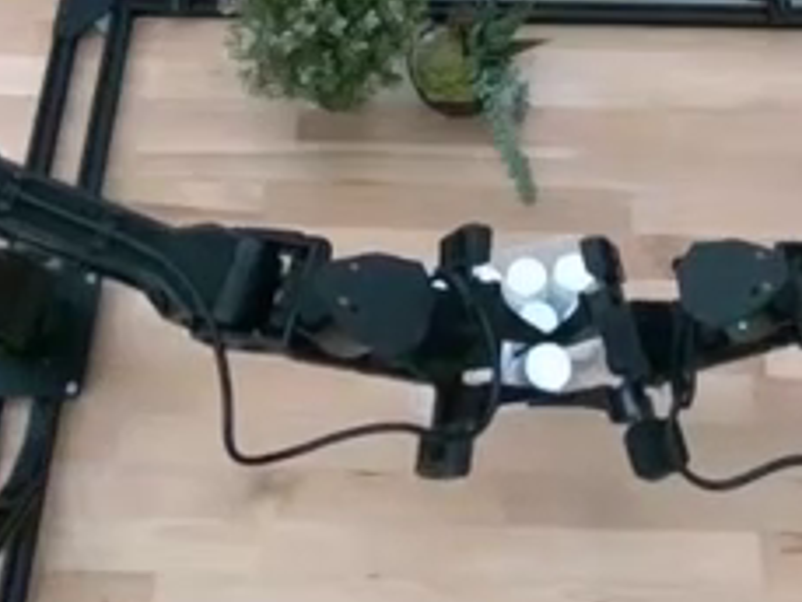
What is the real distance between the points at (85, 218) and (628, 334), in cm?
36.9
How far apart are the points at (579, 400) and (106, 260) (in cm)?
36.5
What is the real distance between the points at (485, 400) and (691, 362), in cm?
16.2
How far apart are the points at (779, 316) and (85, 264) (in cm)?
46.8
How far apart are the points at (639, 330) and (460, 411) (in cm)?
13.7
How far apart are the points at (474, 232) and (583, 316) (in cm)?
11.2
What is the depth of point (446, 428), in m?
0.77
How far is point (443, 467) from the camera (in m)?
0.76
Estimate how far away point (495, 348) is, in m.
0.74
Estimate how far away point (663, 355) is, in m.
0.80
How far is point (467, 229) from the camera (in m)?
0.82
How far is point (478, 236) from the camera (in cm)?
81.6
